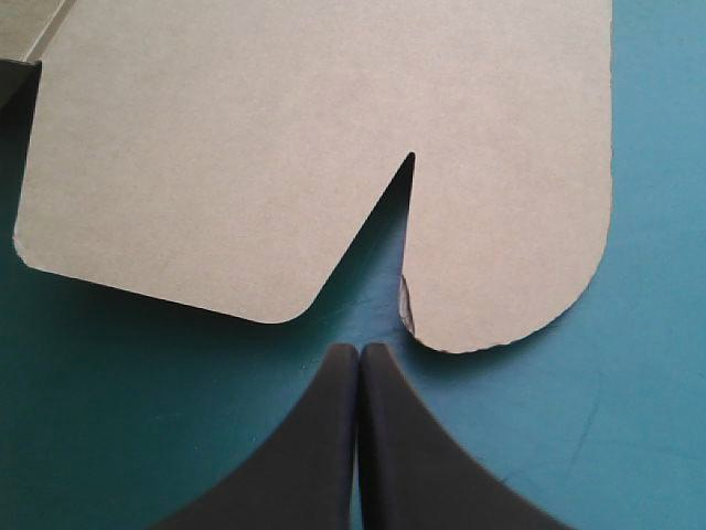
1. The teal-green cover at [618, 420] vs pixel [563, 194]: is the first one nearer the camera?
Yes.
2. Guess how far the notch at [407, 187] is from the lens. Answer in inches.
Looks like 10.9in.
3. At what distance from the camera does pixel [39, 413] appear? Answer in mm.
239mm, roughly.
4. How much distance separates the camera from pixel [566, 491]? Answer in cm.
Its depth is about 21.2cm.
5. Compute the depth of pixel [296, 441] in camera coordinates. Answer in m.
0.080m from the camera.
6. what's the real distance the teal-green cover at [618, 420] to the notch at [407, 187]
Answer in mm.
~139mm
